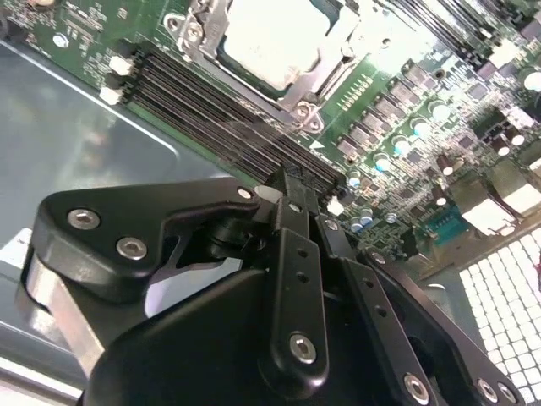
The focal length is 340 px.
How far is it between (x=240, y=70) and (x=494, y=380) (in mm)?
165

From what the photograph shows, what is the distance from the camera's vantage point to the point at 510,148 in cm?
17.5

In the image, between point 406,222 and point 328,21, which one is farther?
point 406,222

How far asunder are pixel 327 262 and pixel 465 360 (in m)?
0.04

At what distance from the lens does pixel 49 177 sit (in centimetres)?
24.2

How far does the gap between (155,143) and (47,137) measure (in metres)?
0.07

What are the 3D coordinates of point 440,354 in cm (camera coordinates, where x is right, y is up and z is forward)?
(4.7, -4.2, 9.0)

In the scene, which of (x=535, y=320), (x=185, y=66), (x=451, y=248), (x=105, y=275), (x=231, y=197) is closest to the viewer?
(x=105, y=275)

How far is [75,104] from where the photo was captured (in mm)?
199

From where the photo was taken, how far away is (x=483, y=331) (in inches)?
6.61

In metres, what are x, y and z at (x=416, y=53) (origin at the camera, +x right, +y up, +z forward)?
(0.073, 0.073, 0.165)

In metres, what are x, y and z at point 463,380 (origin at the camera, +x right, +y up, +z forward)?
(0.047, -0.043, 0.079)

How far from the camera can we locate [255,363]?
63 millimetres

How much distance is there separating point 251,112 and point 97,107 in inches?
3.69

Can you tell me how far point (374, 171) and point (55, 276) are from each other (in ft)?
0.60

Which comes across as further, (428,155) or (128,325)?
(428,155)

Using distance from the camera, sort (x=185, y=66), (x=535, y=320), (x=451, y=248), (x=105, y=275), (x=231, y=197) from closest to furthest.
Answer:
(x=105, y=275), (x=231, y=197), (x=535, y=320), (x=185, y=66), (x=451, y=248)

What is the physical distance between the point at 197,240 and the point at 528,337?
0.506 feet

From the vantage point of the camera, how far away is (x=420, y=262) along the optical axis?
8.50 inches

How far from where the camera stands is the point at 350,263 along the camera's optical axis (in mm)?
98

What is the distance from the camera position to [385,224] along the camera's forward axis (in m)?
0.23

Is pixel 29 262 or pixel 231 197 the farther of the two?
pixel 231 197

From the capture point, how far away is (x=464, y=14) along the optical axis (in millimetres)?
149
